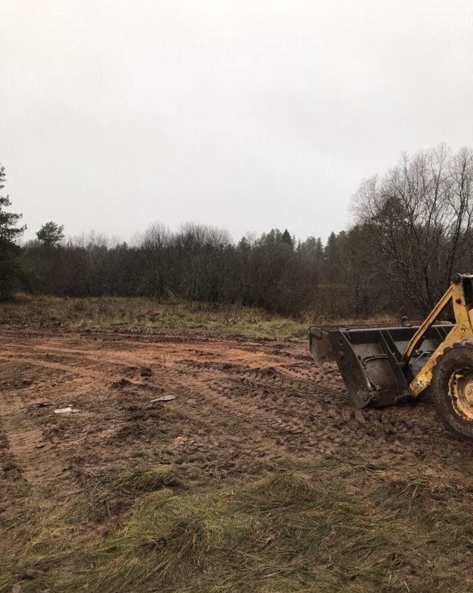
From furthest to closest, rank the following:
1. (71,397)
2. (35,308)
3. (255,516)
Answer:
1. (35,308)
2. (71,397)
3. (255,516)

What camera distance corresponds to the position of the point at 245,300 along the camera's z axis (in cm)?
3544

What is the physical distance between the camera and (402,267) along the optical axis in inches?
1068

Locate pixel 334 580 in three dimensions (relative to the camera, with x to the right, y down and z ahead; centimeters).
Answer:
(57, 163, 252)

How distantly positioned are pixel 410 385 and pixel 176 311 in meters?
21.7

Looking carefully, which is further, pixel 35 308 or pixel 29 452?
pixel 35 308

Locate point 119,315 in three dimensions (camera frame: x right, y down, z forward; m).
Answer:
(-5.88, 0.94, 22.03)

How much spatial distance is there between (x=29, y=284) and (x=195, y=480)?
43.8 meters

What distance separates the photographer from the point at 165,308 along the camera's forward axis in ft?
96.5

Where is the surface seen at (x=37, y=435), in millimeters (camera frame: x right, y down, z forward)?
(-2304, 1616, 5082)

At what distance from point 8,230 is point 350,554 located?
115 feet

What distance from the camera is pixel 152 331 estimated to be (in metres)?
16.1

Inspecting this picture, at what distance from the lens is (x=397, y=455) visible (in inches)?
170

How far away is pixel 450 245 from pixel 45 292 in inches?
1515

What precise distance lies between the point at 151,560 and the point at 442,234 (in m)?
27.8

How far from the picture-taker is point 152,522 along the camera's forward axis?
310cm

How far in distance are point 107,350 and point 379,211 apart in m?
22.4

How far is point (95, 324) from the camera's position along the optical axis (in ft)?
60.0

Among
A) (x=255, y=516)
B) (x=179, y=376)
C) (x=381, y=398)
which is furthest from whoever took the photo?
(x=179, y=376)

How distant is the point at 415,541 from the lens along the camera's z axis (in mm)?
2885

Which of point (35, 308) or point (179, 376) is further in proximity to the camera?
point (35, 308)

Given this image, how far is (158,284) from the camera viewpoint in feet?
140
